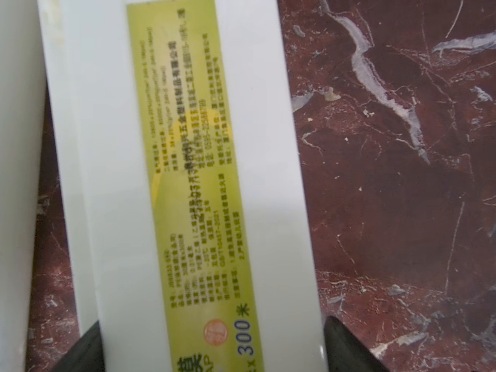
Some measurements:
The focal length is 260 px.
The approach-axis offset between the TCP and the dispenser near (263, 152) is 0.5 in.
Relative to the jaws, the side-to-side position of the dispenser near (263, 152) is 0.6 in right.
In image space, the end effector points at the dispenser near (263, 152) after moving up.
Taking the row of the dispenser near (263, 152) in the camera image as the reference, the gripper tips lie below it.
